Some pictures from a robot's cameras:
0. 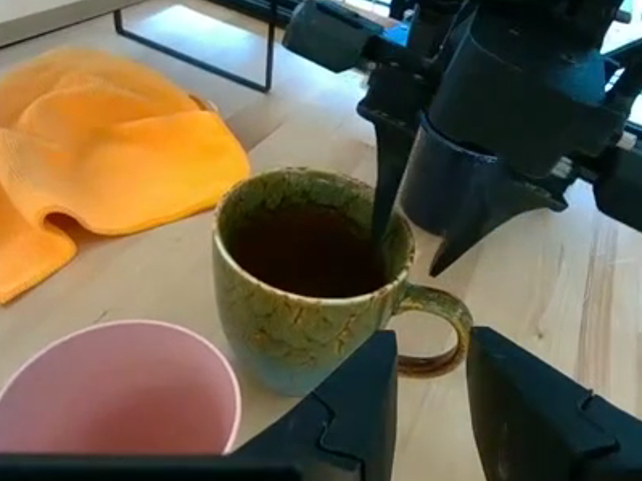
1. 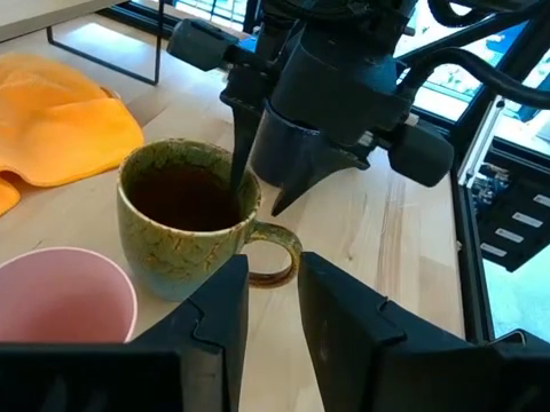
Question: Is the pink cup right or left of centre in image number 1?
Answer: left

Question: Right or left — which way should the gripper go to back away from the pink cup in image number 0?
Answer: right

